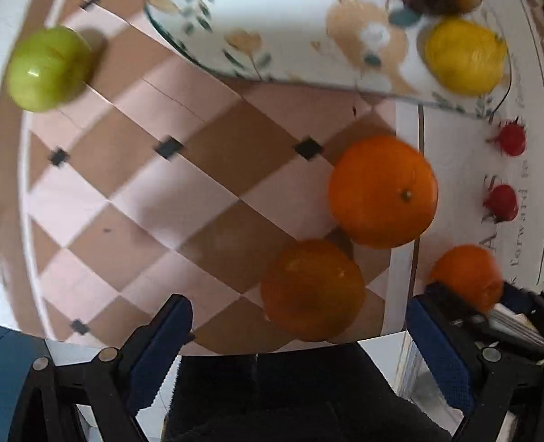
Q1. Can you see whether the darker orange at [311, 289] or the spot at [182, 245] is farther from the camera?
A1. spot at [182, 245]

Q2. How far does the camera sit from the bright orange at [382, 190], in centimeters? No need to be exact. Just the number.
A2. 12

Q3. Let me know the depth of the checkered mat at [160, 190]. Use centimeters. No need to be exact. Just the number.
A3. 15

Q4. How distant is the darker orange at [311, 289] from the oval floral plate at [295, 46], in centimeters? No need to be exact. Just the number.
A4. 14

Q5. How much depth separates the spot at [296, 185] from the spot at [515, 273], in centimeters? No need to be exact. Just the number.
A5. 4

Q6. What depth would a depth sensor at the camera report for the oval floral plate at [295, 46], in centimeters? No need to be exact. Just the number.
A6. 14

